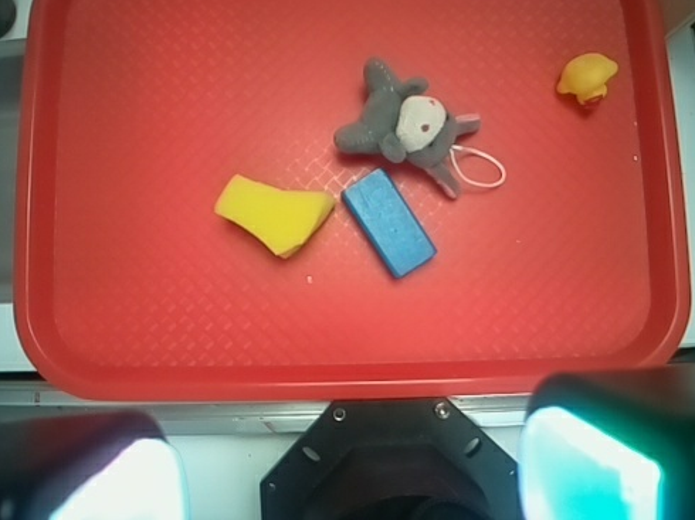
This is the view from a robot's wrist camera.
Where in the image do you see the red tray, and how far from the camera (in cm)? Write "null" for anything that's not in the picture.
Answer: 182,328, 28.1 centimetres
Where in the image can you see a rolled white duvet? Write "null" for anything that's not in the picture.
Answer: null
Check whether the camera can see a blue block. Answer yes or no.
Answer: Yes.
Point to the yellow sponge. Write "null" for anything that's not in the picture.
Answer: 275,213
